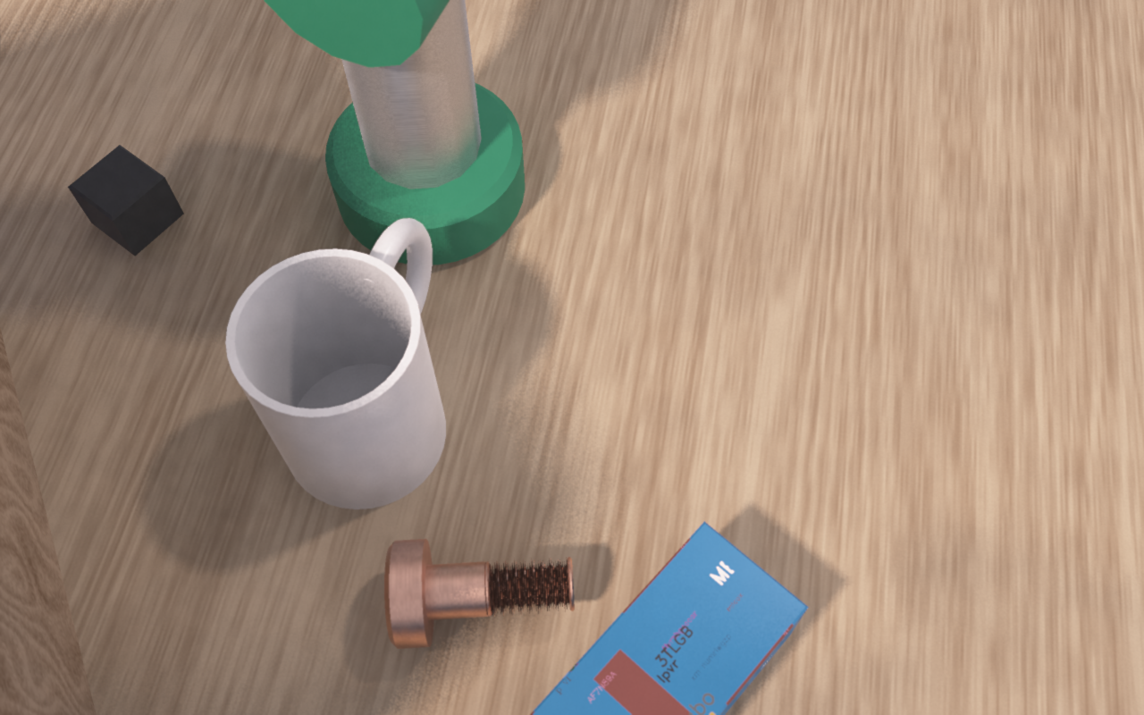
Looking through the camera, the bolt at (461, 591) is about 39 cm away.
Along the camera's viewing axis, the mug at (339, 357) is 45 cm out.
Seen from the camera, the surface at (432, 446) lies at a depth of 43 cm.
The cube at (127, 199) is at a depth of 47 cm.
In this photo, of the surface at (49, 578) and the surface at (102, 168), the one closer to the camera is the surface at (49, 578).
